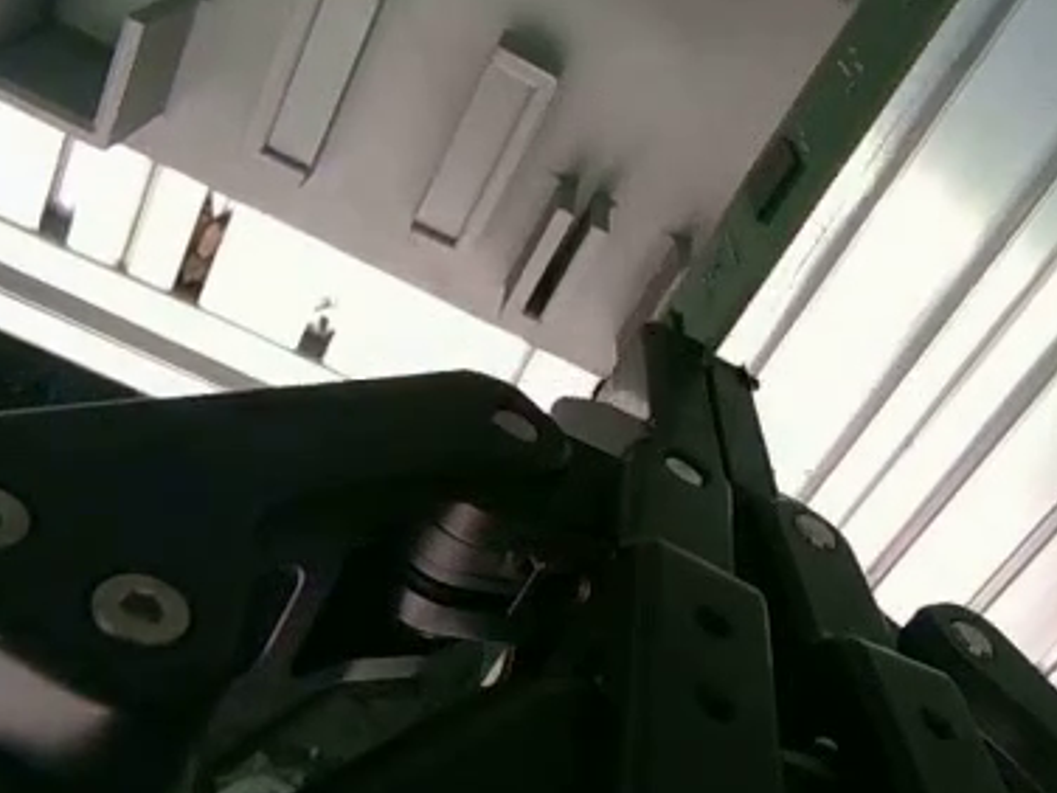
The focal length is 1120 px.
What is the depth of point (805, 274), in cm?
32.5
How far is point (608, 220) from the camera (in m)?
0.29
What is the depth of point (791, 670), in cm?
11.0
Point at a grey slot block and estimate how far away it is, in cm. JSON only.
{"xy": [510, 102], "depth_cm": 28.3}
